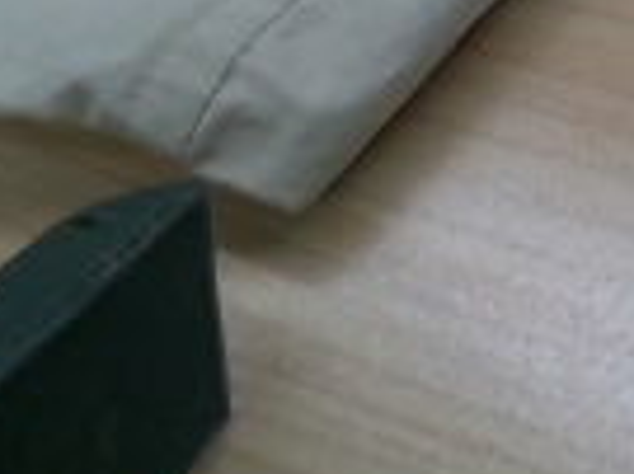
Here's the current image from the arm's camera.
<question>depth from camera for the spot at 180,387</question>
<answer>0.086m</answer>
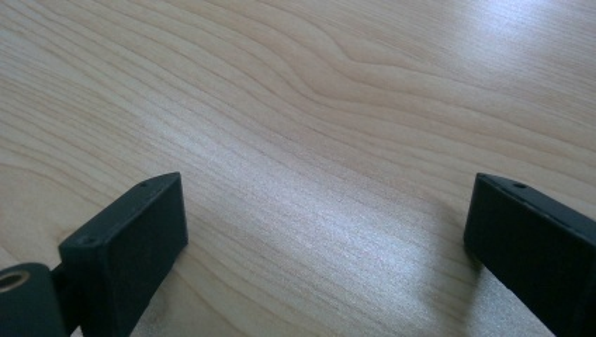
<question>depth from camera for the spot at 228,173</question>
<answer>0.109m</answer>
